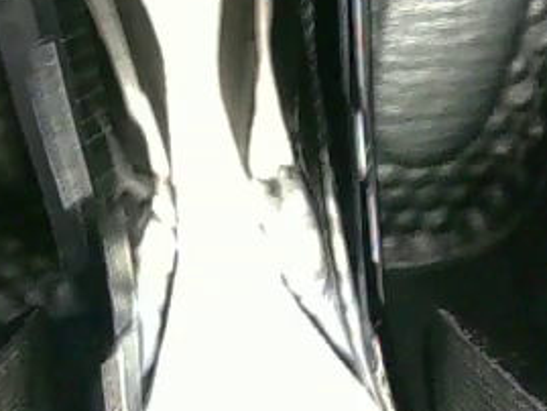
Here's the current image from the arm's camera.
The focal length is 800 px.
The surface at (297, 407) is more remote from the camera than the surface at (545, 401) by 22 centimetres.
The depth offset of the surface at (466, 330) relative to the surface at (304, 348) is -16 centimetres.
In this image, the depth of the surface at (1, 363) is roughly 12 centimetres.
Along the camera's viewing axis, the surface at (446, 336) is 14 centimetres out.
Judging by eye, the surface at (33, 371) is 13 centimetres from the camera.
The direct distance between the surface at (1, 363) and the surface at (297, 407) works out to 22 centimetres.
